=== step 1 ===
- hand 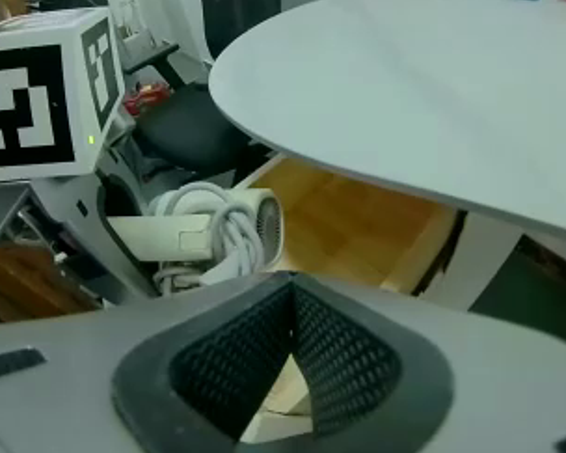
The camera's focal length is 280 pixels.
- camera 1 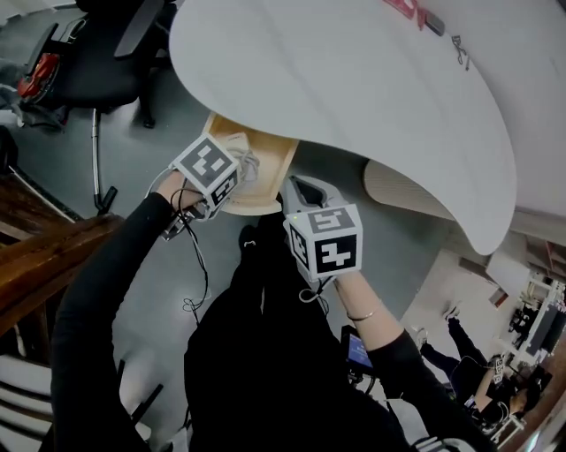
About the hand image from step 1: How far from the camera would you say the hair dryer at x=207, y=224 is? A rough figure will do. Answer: 20 centimeters
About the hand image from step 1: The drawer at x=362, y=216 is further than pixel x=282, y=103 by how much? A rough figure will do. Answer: 19 centimeters
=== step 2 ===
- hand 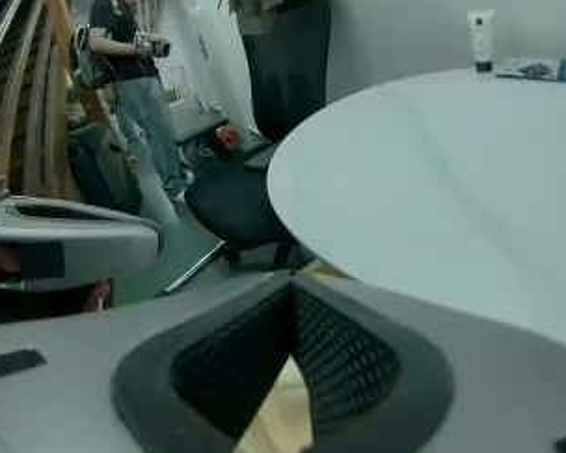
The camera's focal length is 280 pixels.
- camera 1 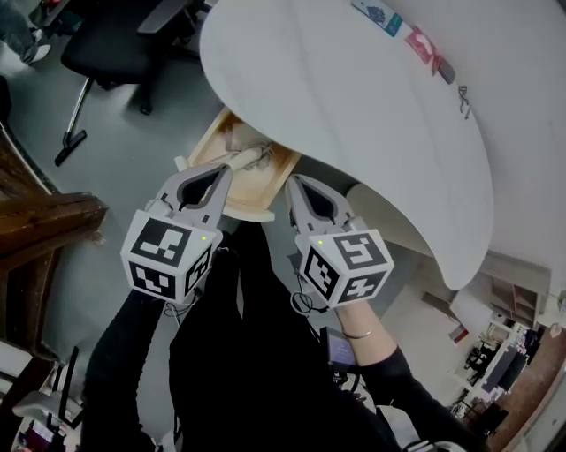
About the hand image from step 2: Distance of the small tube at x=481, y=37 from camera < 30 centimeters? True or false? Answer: False
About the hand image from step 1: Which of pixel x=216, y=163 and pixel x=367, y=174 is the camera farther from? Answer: Pixel x=216, y=163
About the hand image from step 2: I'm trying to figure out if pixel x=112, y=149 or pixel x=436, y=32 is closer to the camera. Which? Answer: Pixel x=436, y=32
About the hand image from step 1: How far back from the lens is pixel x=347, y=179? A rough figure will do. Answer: 43 centimeters
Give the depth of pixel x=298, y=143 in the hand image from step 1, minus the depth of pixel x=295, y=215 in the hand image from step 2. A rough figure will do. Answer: -10 centimeters
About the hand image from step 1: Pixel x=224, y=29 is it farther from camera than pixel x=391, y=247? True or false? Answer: True
